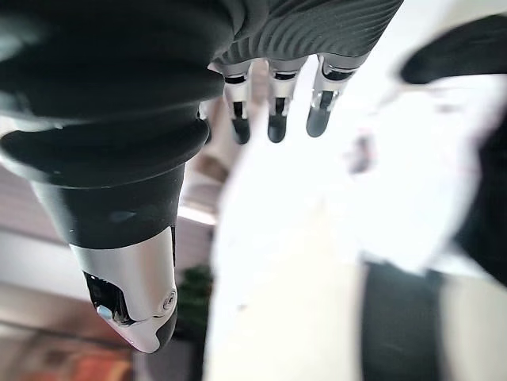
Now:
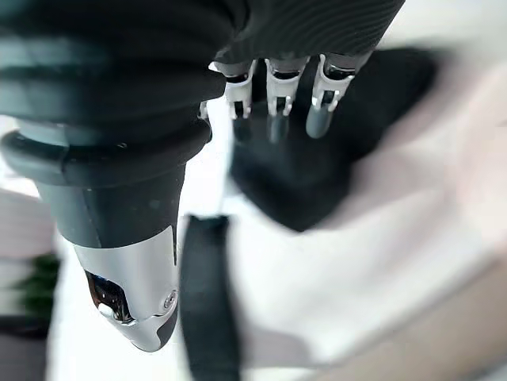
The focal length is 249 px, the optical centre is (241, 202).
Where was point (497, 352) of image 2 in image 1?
out of view
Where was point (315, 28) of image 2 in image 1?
on the gripper
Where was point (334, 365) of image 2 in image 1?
out of view
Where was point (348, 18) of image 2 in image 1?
on the gripper
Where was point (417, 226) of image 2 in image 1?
out of view
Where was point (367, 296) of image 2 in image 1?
out of view
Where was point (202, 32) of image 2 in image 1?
on the gripper
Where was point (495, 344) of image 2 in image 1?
out of view
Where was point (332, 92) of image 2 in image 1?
on the gripper
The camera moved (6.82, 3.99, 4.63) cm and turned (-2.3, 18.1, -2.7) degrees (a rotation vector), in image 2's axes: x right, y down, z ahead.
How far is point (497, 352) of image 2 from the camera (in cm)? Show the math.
In image 1: out of view, so can't triangulate
Depth by eye ≈ 31.5 cm
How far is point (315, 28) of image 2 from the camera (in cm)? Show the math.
In image 1: it moves with the camera, so can't triangulate
Depth by eye ≈ 7.6 cm
